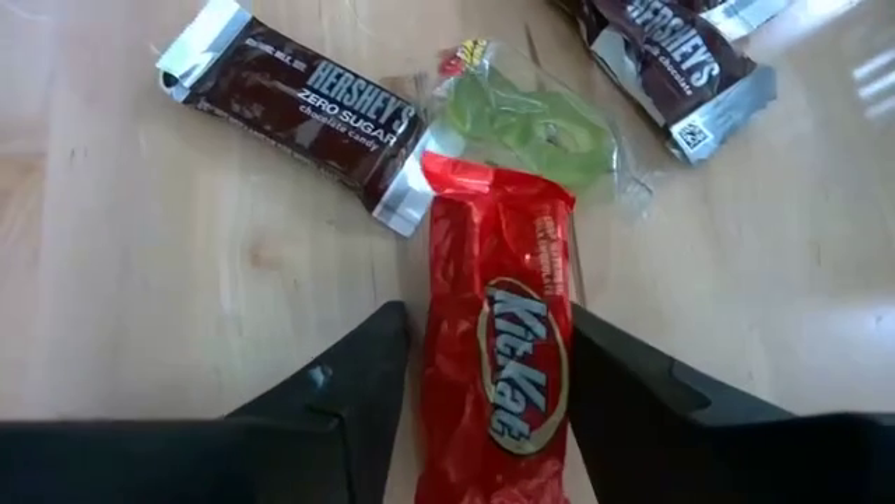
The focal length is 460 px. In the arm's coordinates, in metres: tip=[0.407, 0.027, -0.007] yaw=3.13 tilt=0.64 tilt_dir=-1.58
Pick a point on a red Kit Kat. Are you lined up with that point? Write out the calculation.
Red Kit Kat: at (506, 336)
Spot straight below the gripper: (489, 326)
Offset right in the image ~ 0.001 m
Offset up in the image ~ -0.004 m
Image right, in the arm's axes = (cos(yaw), sin(yaw)) = (cos(3.13), sin(3.13)) = (-1.000, 0.012)
Image up, in the arm's axes = (-sin(yaw), cos(yaw)) = (-0.012, -1.000)
Move = offset right * image right + offset up * image up = 0.001 * (-1.000, 0.012) + (-0.004) * (-0.012, -1.000) = (-0.001, 0.004) m
New position = tip + move = (0.407, 0.027) + (-0.001, 0.004) = (0.406, 0.031) m
Length of the move = sqrt((-0.001)**2 + 0.004**2) = 0.004 m
Lined up (within 0.02 m)? 0.004 < 0.02, so yes
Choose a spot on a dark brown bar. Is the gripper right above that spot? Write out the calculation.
Dark brown bar: at (301, 112)
Spot straight below the gripper: (489, 326)
Offset right in the image ~ -0.047 m
Offset up in the image ~ 0.051 m
Image right, in the arm's axes = (cos(yaw), sin(yaw)) = (cos(3.13), sin(3.13)) = (-1.000, 0.012)
Image up, in the arm's axes = (-sin(yaw), cos(yaw)) = (-0.012, -1.000)
Move = offset right * image right + offset up * image up = -0.047 * (-1.000, 0.012) + 0.051 * (-0.012, -1.000) = (0.046, -0.052) m
New position = tip + move = (0.407, 0.027) + (0.046, -0.052) = (0.453, -0.025) m
Length of the move = sqrt(0.046**2 + (-0.052)**2) = 0.069 m
Lined up (within 0.02 m)? 0.069 >= 0.02, so no
